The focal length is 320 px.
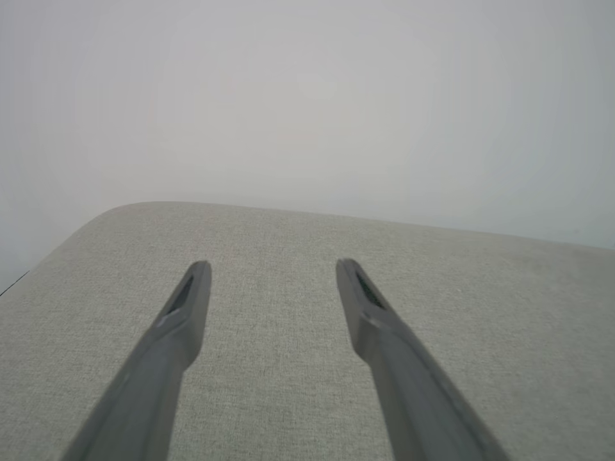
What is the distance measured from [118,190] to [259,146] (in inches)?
11.52

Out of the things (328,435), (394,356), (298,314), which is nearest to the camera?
(394,356)

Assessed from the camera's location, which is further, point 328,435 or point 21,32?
point 21,32

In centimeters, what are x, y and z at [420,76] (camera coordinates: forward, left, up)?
(53.5, -18.6, 25.7)

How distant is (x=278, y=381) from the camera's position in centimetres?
22.8

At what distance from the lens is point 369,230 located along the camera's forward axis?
44.7 cm

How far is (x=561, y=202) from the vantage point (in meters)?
0.679

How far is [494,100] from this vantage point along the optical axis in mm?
564

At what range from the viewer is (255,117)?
0.546 meters

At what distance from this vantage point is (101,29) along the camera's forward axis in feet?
1.437

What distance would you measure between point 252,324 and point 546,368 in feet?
0.783

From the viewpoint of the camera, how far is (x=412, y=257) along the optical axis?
0.388 meters

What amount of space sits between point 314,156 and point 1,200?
61.1cm

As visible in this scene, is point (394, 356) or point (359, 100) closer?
point (394, 356)

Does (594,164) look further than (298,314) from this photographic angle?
Yes

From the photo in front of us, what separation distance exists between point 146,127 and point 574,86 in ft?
2.461

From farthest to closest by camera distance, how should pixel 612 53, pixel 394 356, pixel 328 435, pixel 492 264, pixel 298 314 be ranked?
1. pixel 612 53
2. pixel 492 264
3. pixel 298 314
4. pixel 328 435
5. pixel 394 356

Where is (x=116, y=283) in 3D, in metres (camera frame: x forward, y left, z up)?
(0.298, 0.190, -0.054)

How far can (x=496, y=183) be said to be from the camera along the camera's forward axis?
64.8cm

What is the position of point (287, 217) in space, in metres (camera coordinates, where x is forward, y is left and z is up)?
(0.457, 0.030, 0.020)

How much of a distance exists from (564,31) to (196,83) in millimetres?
599

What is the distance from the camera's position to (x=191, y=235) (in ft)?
1.271

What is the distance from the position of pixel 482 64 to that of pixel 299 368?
55.8 centimetres
